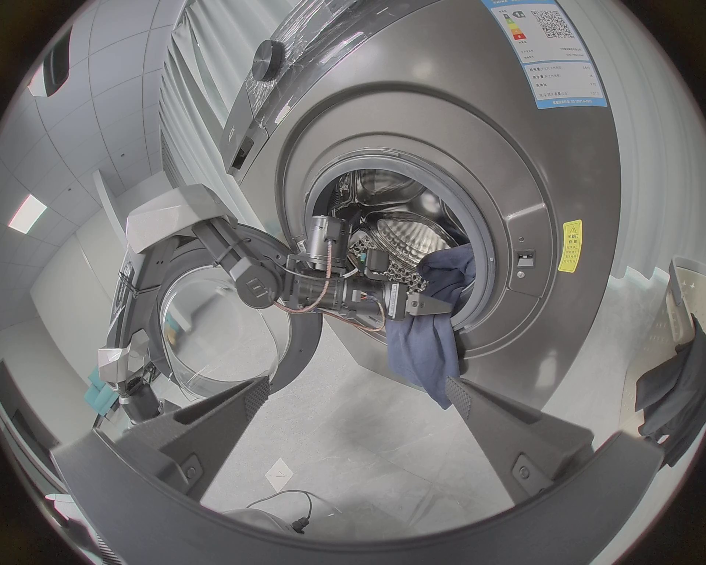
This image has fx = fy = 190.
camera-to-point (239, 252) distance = 0.212 metres
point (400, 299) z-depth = 0.274 metres
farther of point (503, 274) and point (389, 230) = Point (389, 230)
